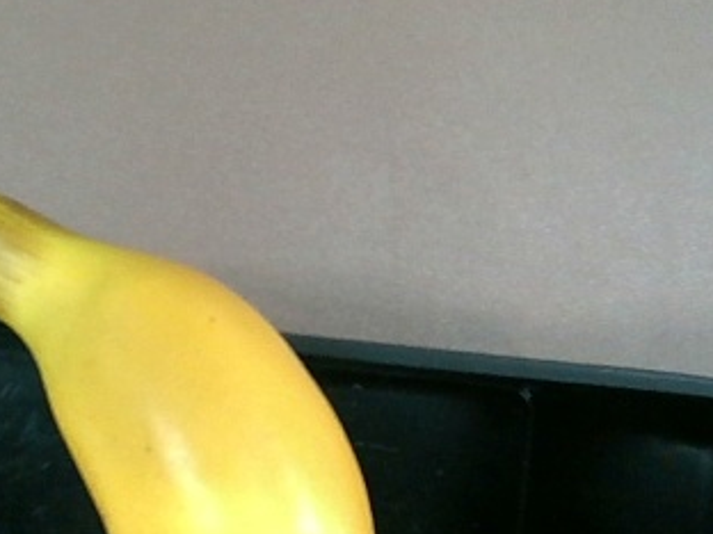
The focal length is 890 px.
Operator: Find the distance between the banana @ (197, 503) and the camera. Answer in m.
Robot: Approx. 0.123 m.
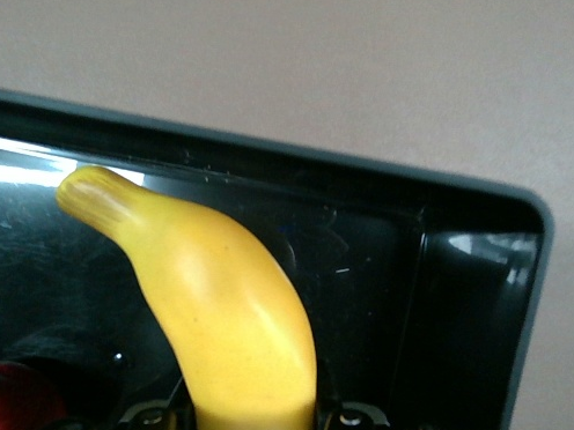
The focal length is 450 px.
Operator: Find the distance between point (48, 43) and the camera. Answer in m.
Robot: Approx. 0.242 m.
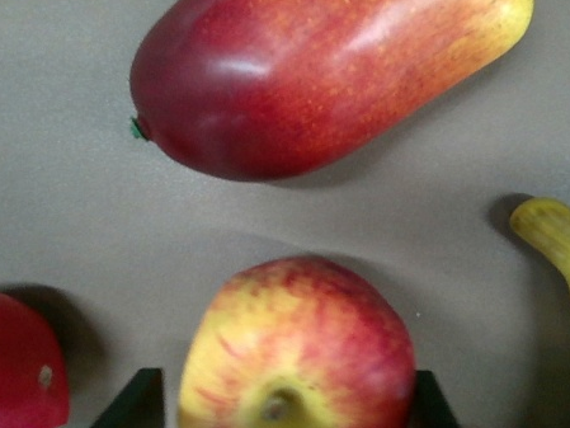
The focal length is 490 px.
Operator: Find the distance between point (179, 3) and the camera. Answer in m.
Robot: Approx. 0.140 m.
